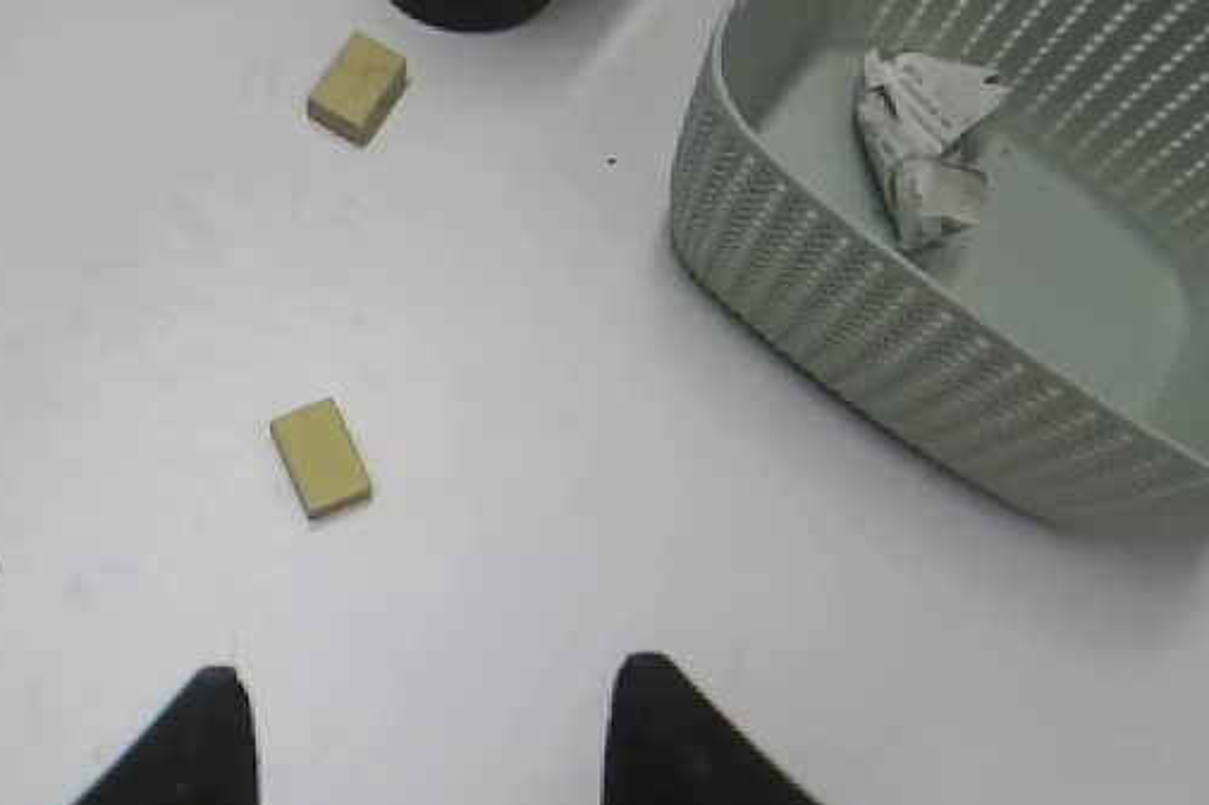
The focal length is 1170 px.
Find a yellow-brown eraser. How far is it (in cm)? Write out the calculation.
Location: (352, 101)
Opposite edges: (333, 130), (386, 47)
Apparent span = sqrt((386 - 333)^2 + (130 - 47)^2) = 98 px
True span: about 3.3 cm
Depth = focal length * true span / apparent span = 1170 * 3.3 / 98 = 39.4 cm
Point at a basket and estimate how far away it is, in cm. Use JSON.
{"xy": [1105, 177], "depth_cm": 40.8}
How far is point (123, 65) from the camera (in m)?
0.389
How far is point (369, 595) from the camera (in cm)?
35.0
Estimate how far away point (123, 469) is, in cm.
35.2
